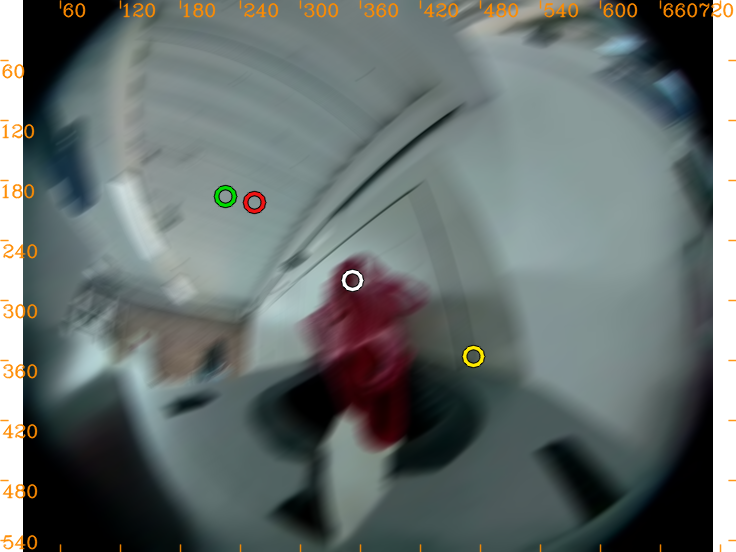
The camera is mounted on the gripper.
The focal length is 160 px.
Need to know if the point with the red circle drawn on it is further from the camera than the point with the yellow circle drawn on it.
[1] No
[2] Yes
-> 2
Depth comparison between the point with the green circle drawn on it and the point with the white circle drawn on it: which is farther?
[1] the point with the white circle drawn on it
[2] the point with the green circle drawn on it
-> 2
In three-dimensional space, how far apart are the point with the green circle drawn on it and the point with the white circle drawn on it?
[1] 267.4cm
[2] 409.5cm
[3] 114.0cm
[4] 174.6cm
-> 4
